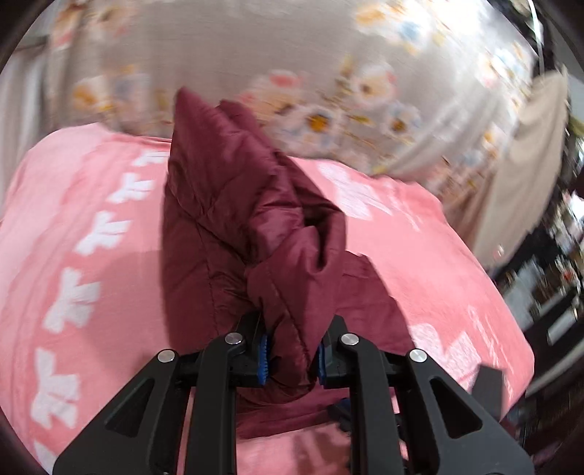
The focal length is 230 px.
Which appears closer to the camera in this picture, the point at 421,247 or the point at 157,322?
the point at 157,322

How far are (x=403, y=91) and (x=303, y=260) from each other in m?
0.768

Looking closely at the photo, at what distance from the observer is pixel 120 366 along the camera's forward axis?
0.180 metres

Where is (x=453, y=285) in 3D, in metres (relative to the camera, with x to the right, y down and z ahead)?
(0.447, 0.136, 0.496)

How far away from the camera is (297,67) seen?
465 mm

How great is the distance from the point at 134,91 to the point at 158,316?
0.577m

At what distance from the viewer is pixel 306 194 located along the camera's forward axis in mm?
111

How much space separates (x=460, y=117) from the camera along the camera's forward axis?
0.617 m

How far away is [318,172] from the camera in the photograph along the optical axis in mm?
739

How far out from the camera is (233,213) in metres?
0.112

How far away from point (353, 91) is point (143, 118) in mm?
623

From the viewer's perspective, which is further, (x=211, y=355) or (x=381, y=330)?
(x=381, y=330)

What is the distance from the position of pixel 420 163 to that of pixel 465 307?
1.922ft

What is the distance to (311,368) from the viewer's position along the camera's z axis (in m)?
0.075

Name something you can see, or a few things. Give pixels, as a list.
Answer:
- blurred beige floral cover (226, 48)
- cream cloth (526, 164)
- pink blanket (91, 205)

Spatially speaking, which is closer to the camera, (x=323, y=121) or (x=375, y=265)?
(x=375, y=265)

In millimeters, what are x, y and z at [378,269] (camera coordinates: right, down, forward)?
(188, 71, 461)

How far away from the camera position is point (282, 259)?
0.286 feet
